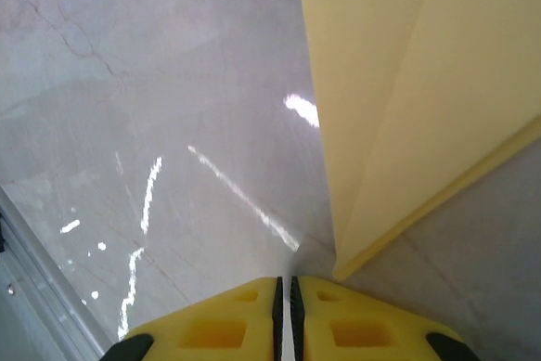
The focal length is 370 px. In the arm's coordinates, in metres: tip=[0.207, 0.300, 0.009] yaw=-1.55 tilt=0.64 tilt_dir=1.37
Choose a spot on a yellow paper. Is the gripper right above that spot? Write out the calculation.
Yellow paper: at (446, 38)
Spot straight below the gripper: (293, 290)
Offset right in the image ~ 0.031 m
Offset up in the image ~ 0.062 m
Image right, in the arm's axes = (cos(yaw), sin(yaw)) = (cos(-1.55), sin(-1.55)) = (0.021, -1.000)
Image up, in the arm's axes = (-sin(yaw), cos(yaw)) = (1.000, 0.021)
Move = offset right * image right + offset up * image up = 0.031 * (0.021, -1.000) + 0.062 * (1.000, 0.021) = (0.063, -0.030) m
New position = tip + move = (0.207, 0.300) + (0.063, -0.030) = (0.270, 0.270) m
Length of the move = sqrt(0.063**2 + (-0.030)**2) = 0.070 m
Lined up (within 0.02 m)? 0.070 >= 0.02, so no
